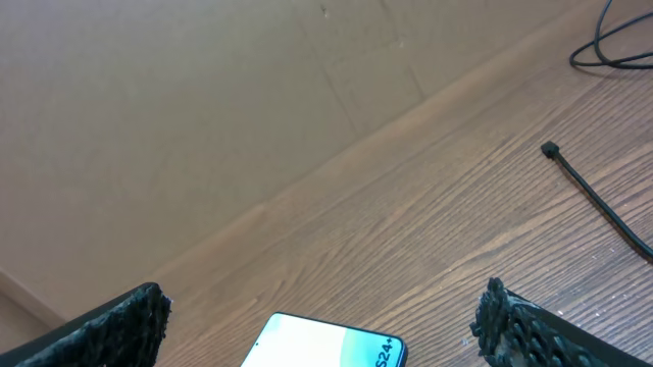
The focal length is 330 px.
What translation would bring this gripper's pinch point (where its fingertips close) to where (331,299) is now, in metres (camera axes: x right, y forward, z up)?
(0.005, 0.250, -0.086)

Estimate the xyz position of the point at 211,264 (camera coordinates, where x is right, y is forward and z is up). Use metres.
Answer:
(-0.190, 0.542, -0.132)

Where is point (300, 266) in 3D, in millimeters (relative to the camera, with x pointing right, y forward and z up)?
(-34, 416, -103)

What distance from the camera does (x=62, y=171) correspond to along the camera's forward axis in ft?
1.806

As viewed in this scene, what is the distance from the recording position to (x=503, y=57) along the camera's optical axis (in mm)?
610

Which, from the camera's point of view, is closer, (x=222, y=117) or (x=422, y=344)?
(x=422, y=344)

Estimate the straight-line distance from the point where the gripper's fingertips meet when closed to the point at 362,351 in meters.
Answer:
0.202

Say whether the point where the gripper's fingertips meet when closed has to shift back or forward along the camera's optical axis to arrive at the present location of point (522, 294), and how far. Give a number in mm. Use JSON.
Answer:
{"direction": "forward", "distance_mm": 153}

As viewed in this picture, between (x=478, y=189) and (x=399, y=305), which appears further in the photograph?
(x=478, y=189)

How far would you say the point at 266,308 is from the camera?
0.384 meters

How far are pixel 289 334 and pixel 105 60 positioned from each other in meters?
0.495

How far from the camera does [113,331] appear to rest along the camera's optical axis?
74 mm

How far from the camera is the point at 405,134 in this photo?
56.5cm

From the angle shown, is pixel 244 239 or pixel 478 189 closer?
pixel 478 189

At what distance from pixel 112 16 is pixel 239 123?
0.787 feet

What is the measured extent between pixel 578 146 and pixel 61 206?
761 millimetres

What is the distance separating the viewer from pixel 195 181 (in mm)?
603

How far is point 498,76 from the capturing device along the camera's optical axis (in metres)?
0.559

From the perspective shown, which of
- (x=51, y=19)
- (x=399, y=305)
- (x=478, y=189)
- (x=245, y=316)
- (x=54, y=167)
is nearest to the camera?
(x=399, y=305)

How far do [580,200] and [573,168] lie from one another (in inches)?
1.84

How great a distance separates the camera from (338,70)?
1.940 feet

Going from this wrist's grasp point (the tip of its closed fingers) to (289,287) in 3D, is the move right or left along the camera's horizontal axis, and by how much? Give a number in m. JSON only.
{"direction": "left", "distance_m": 0.045}

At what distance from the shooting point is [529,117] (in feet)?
1.385

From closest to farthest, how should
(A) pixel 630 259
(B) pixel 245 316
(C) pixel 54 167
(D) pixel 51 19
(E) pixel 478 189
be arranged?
(A) pixel 630 259
(E) pixel 478 189
(B) pixel 245 316
(D) pixel 51 19
(C) pixel 54 167

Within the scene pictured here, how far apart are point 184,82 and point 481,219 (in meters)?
0.489

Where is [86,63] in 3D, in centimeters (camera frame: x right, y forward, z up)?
(-37.2, 50.6, 18.6)

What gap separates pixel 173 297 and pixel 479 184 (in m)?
0.472
